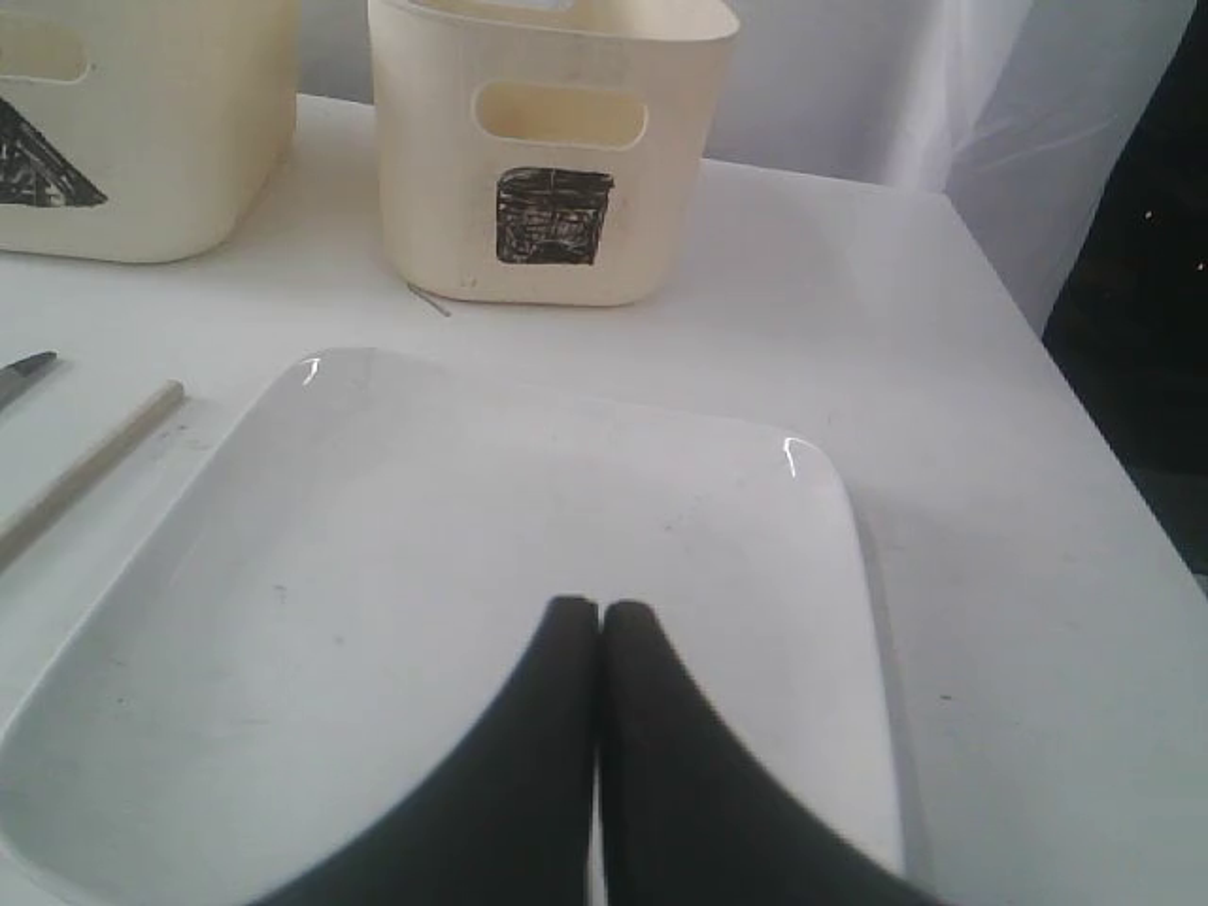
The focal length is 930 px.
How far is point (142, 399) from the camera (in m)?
0.400
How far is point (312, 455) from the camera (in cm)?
37.3
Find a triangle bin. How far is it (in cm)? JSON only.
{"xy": [133, 133], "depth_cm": 42.9}
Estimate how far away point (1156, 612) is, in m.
0.367
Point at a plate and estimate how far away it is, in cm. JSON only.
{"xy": [474, 569], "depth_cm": 33.8}
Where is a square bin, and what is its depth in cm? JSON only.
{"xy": [550, 159], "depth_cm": 43.8}
